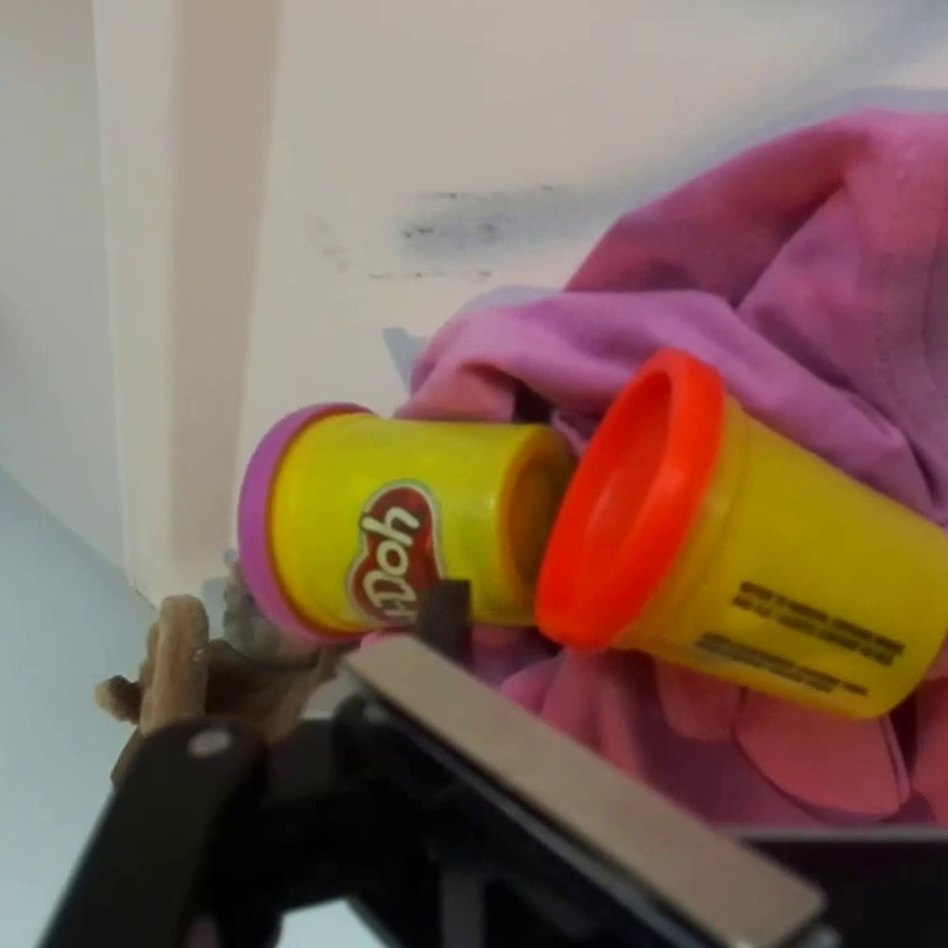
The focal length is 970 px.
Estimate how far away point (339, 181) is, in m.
0.208
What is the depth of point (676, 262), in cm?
17.3
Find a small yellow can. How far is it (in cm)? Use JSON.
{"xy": [737, 564], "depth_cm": 13.5}
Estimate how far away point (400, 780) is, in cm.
10.0
